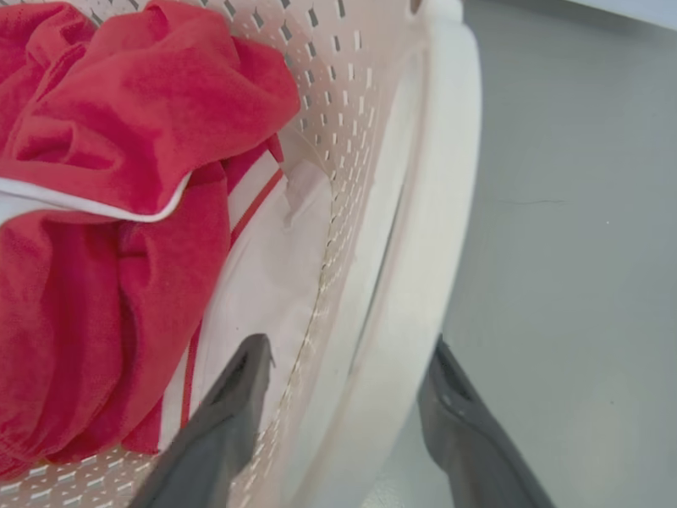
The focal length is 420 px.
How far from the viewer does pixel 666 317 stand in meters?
0.227

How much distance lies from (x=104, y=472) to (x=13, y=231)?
9.1cm

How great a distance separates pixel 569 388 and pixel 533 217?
9.6cm

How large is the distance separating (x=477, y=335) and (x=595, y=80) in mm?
162

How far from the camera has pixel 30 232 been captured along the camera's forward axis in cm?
11.4

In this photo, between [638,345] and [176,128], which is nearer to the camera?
[176,128]

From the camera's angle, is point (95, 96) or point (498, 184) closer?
point (95, 96)

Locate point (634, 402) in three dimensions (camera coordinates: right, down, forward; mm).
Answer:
(162, 81, 218)

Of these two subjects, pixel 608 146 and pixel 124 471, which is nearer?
pixel 124 471

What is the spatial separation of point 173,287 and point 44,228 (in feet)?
0.132

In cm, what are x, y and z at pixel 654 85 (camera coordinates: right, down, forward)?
(18.2, -9.7, 24.9)

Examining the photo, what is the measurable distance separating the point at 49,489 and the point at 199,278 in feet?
0.296

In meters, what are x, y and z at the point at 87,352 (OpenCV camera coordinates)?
(-0.081, 0.032, 0.129)

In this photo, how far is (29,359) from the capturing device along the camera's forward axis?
11.7cm

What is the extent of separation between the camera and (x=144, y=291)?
13.5cm

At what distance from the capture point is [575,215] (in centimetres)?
23.6

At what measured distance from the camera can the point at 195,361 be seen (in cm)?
15.5

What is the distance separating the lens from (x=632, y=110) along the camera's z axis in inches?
9.70

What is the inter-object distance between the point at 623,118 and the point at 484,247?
0.365 feet

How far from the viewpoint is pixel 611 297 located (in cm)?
22.8

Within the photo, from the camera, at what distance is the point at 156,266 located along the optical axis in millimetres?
136
